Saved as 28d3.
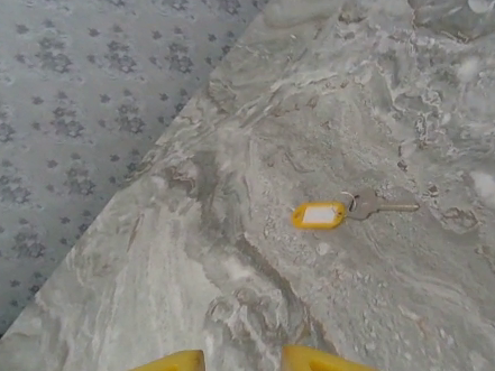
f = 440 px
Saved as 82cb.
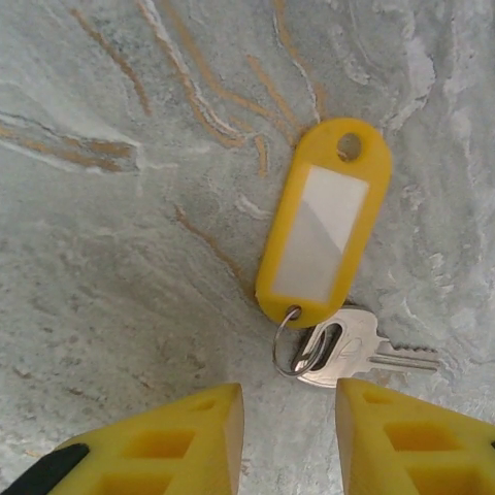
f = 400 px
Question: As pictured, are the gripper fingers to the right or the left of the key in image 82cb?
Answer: Left.

